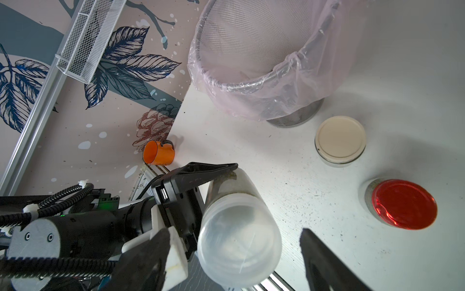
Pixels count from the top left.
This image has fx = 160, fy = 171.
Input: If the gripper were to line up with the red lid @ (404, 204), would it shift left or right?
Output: right
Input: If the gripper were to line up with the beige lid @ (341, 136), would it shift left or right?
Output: right
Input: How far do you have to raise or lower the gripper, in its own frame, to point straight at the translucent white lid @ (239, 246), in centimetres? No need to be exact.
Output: down 3 cm
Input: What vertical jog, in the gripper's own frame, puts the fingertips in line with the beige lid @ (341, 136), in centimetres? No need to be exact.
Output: down 3 cm
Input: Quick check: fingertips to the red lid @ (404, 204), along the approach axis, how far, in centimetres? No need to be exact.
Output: 11 cm
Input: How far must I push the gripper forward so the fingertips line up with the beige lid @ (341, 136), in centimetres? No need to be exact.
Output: 21 cm
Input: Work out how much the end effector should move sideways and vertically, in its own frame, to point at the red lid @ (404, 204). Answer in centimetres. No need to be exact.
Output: right 23 cm / down 8 cm
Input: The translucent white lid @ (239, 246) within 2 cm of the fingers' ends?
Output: nope
